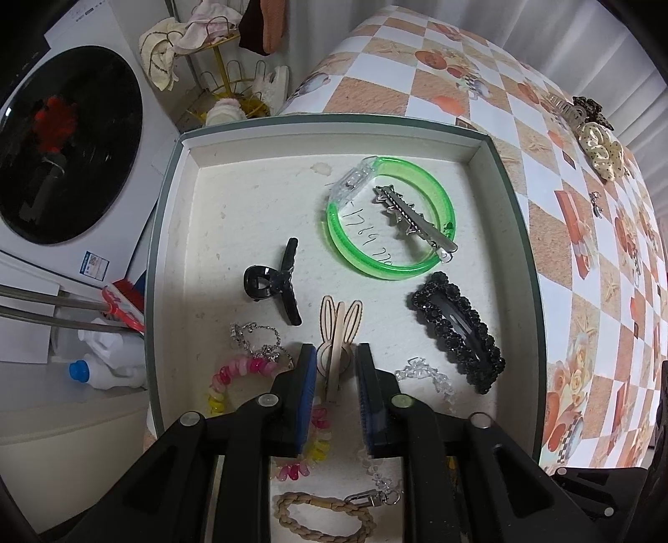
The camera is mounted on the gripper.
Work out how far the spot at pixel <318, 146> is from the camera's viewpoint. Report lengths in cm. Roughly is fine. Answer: 15 cm
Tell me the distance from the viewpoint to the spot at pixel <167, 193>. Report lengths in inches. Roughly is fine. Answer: 5 in
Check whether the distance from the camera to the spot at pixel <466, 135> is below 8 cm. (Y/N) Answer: N
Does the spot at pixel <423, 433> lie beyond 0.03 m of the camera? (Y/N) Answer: Y
